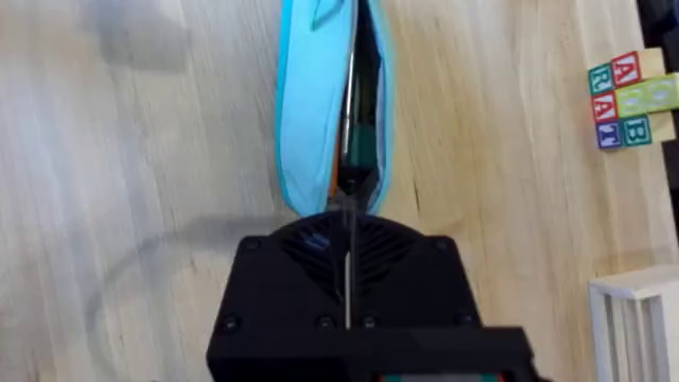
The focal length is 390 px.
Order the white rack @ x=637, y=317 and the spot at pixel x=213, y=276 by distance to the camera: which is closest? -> The spot at pixel x=213, y=276
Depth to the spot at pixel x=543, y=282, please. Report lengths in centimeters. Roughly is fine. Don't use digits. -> Forty-one centimetres
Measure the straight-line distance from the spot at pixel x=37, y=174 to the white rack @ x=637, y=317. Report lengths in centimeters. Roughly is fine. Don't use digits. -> Fifty-six centimetres
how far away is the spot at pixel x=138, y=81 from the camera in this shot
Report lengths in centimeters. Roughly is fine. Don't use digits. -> Thirty-two centimetres
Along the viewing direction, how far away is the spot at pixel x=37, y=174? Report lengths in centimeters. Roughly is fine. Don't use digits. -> Thirty centimetres
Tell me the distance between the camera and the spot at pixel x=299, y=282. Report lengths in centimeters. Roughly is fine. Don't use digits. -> Fifteen centimetres
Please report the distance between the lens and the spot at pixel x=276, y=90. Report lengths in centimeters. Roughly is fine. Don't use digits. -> Thirty-five centimetres
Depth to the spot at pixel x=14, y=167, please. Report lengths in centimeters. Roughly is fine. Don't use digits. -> Thirty centimetres
